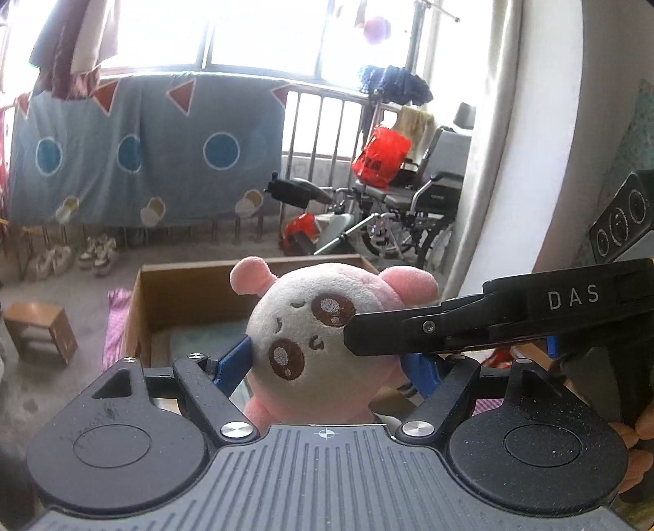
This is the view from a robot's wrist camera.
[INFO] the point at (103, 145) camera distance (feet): 3.8
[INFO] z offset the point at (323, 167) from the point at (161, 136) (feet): 1.7
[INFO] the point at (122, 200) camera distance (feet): 4.3
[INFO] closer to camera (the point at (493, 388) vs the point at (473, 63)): point at (493, 388)
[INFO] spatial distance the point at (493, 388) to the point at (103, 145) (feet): 5.7
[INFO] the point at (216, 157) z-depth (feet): 4.8
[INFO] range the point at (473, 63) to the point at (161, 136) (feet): 5.8
